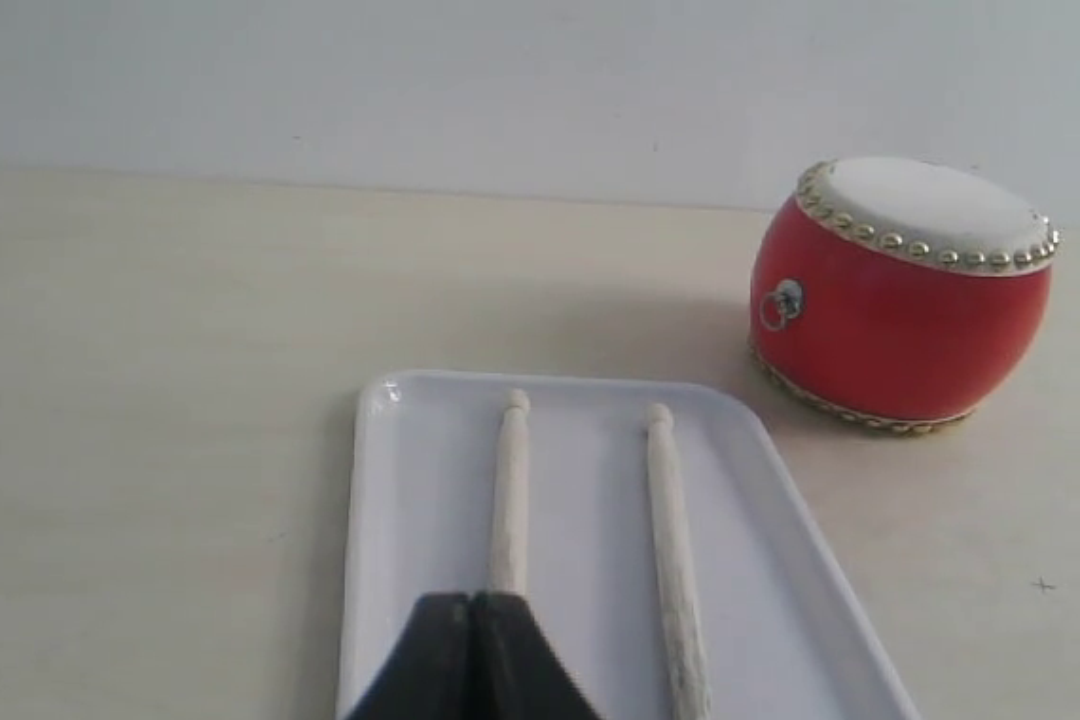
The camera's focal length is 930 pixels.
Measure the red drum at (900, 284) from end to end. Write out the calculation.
Actual span: about 14.2 cm
Edge pixels: (850, 422), (943, 167)
Span in the image = sqrt((943 - 850)^2 + (422 - 167)^2) = 271 px
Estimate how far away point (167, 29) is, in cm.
58.5
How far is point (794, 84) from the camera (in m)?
0.65
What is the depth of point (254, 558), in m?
0.36
